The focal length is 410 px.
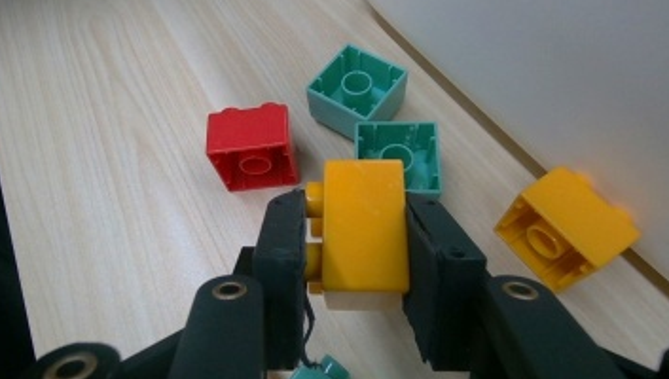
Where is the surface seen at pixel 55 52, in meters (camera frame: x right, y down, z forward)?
(-0.160, -0.079, 0.228)

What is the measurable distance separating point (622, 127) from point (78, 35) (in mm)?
268

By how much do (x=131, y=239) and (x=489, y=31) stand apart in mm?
162

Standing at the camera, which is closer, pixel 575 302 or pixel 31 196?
pixel 575 302

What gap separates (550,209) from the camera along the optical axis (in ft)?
0.438

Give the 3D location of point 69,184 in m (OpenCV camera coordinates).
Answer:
(-0.124, -0.002, 0.186)

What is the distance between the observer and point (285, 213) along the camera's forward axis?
0.092 meters

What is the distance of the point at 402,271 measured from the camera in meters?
0.091

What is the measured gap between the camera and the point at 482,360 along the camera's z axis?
73 millimetres

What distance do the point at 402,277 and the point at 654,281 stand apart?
4.63 inches

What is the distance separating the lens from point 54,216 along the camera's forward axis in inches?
7.00

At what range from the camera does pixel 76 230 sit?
17.4 centimetres

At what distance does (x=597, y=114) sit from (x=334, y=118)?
0.094 metres

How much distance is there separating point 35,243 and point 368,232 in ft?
0.523

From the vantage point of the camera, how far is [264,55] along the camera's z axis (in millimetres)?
216

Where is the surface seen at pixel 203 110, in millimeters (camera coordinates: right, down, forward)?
(-65, -39, 201)

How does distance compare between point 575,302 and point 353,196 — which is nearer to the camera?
point 353,196

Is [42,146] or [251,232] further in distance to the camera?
[42,146]

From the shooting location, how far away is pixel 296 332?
77mm

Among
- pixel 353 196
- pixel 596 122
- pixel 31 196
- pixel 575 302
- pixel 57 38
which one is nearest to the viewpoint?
pixel 353 196

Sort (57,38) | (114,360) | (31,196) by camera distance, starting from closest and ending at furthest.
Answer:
(114,360), (31,196), (57,38)

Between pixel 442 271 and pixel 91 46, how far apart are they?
0.241 m

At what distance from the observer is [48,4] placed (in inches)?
9.80
